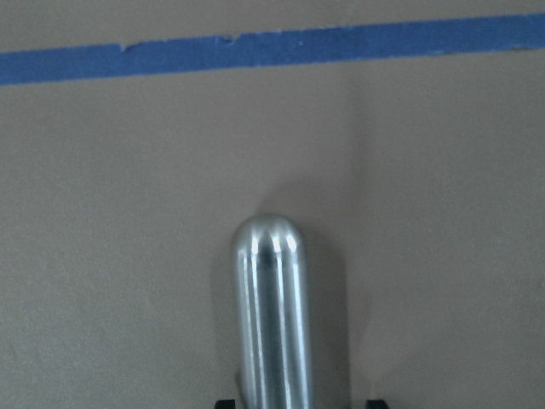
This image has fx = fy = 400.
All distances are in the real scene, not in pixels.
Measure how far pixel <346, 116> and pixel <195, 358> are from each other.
0.105 m
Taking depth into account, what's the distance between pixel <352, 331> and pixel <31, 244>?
0.120 m
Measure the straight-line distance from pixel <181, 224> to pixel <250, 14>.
0.071 m
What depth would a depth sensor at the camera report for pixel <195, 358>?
0.152 m
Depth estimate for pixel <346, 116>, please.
0.126 m
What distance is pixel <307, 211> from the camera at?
0.135 m
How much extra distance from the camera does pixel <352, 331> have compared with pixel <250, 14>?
0.028 m
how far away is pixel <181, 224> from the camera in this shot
0.138 m
